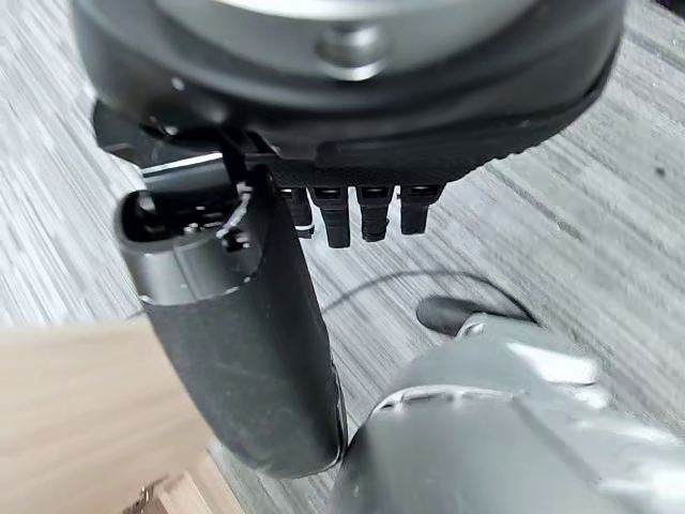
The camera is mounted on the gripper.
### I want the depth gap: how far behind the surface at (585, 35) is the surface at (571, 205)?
~45.5cm.

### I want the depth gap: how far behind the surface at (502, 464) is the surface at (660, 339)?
~34.0cm.

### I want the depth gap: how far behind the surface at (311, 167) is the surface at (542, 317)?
~44.1cm.

